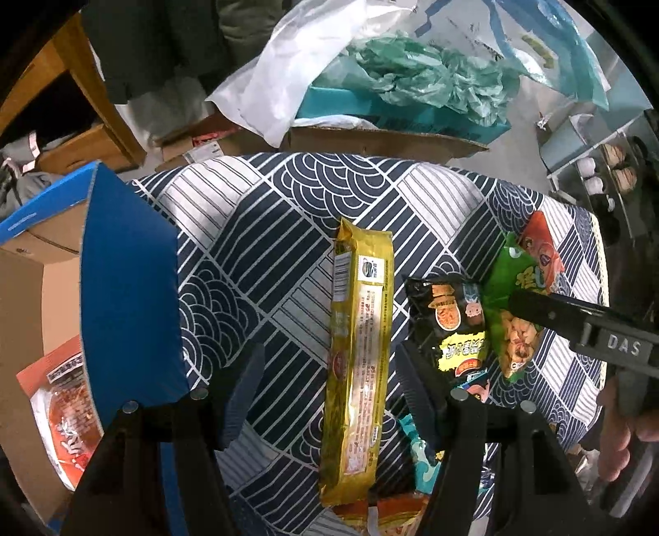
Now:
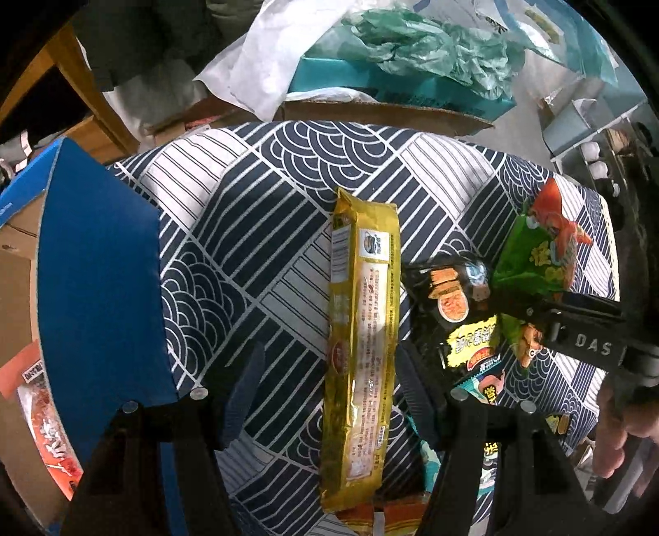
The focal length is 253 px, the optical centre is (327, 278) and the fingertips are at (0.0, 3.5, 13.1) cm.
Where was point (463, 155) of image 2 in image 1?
[454, 184]
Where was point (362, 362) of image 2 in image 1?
[359, 370]
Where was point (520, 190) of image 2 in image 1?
[509, 214]
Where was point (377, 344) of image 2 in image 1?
[372, 354]
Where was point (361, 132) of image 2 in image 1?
[362, 165]
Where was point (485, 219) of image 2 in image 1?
[473, 243]
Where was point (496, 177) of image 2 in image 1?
[485, 203]
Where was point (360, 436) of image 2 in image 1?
[356, 435]
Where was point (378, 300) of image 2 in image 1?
[374, 317]
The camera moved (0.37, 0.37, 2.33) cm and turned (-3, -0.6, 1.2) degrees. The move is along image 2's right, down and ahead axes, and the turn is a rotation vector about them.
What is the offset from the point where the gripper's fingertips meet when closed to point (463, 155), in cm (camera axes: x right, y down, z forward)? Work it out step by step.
Match in image 1: (454, 184)
Lens distortion: too large to triangulate
Depth ≈ 17.6 cm
Right of the camera ≈ 11.6 cm
Down from the camera ≈ -10.5 cm
Offset = (right, down, depth) − fingertips = (11.6, -10.5, 17.6) − (0.0, 3.5, 13.1) = (11.6, -14.0, 4.5) cm
Between the fingers? no
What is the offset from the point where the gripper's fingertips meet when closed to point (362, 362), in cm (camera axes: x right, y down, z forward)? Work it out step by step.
Match in image 1: (359, 370)
Lens distortion: small
Without the rotation = (359, 370) rotated by (3, 0.6, -1.2) degrees = (363, 355)
Shift in y = 355 − 362 = -7 px, too small to triangulate
Depth ≈ 12.9 cm
Right of the camera ≈ 1.8 cm
Down from the camera ≈ 4.5 cm
Offset = (right, down, depth) − fingertips = (1.8, 4.5, 12.9) − (0.0, 3.5, 13.1) = (1.8, 1.0, -0.2) cm
Between the fingers? yes
